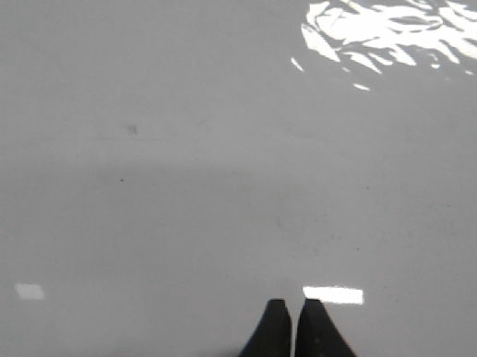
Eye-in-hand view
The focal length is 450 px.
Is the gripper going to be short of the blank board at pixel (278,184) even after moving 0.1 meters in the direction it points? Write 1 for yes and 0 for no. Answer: 0
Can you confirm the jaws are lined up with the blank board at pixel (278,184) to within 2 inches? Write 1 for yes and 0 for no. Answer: 1
